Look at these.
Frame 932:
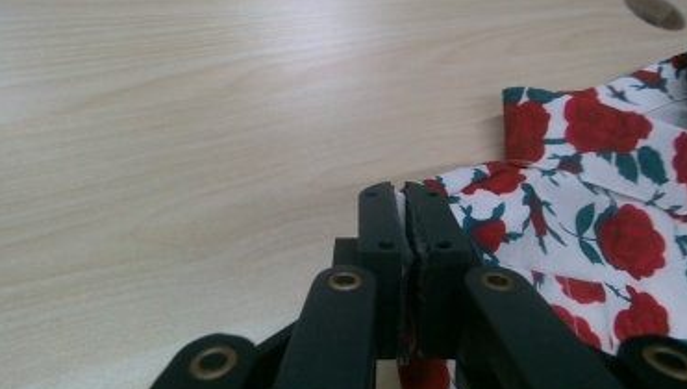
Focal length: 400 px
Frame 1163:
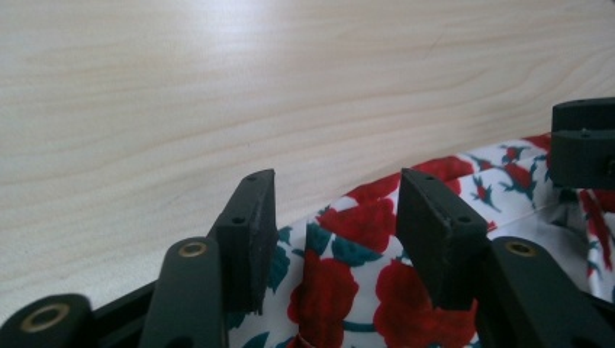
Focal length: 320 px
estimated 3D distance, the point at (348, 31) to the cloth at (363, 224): 15.8 cm
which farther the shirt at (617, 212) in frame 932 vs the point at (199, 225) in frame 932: The shirt at (617, 212) in frame 932
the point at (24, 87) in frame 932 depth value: 17.7 cm
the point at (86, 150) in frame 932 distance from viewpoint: 16.5 cm
